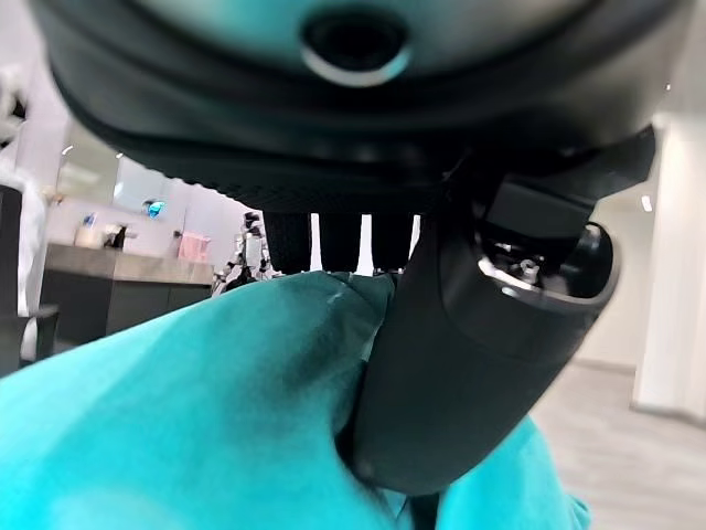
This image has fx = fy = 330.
**Question:** So is pixel x=456, y=289 further from the camera than 14 cm, would you say?
**Answer:** No

**Question:** What's the z-distance of pixel x=405, y=180 from the camera? Round it. Reply in plain English.
**Answer:** In this image, the depth of pixel x=405, y=180 is roughly 6 cm.

**Question:** Can you tell how far pixel x=129, y=487 is from the camera? Round it. Reply in plain English.
**Answer:** The picture puts pixel x=129, y=487 at a depth of 7 cm.

**Question:** what is distance of pixel x=13, y=462 to the camera
Round it. Reply in plain English.
**Answer:** Pixel x=13, y=462 has a depth from the camera of 6 cm.

**Question:** Tell me the distance between the camera and pixel x=11, y=388. Round it. Reply in plain English.
**Answer:** The camera is separated from pixel x=11, y=388 by 8 cm.

**Question:** What distance separates pixel x=71, y=445 from pixel x=405, y=180? Round it. Reply in plain English.
**Answer:** Taking depth into account, pixel x=71, y=445 and pixel x=405, y=180 are 9 cm apart.

**Question:** What's the range from the camera to pixel x=71, y=445? Round it. Reply in plain English.
**Answer:** By my estimate, pixel x=71, y=445 is 7 cm from the camera.

**Question:** Pixel x=13, y=462 from pixel x=11, y=388, distance? Round it. Reply in plain English.
**Answer:** In the real scene, pixel x=13, y=462 and pixel x=11, y=388 are separated by 3 cm, point to point.

